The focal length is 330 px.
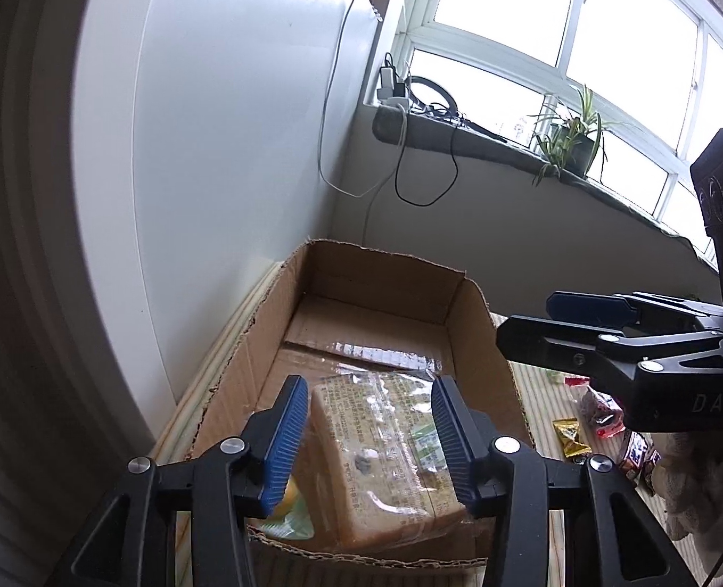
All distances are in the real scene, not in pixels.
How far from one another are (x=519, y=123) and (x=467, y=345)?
139.5 cm

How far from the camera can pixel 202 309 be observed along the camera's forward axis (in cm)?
23.0

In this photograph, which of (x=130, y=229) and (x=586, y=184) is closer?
(x=130, y=229)

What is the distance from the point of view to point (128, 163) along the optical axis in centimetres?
10.4

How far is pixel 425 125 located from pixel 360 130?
14.0cm

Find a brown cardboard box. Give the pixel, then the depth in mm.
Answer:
[322, 269], 321 mm

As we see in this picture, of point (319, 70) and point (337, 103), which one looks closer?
point (319, 70)

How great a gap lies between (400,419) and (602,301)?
14.1 centimetres

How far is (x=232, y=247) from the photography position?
0.863ft

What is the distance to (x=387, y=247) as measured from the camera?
767mm

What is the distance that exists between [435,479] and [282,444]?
0.367ft

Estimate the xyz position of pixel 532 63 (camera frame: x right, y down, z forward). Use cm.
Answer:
(74.6, -102.8, 103.5)

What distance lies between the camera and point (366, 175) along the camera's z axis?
69.3 centimetres

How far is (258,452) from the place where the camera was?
7.4 centimetres

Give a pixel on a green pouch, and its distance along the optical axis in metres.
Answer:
(285, 511), 0.141 metres

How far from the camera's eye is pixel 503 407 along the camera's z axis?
0.194 m

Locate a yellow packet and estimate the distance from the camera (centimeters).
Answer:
(570, 436), 22.9 centimeters

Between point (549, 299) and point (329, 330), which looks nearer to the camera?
point (549, 299)

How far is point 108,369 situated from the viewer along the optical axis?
127 mm

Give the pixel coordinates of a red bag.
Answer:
(599, 413)

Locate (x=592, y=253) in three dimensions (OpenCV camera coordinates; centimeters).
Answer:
(59.8, -10.8, 69.3)
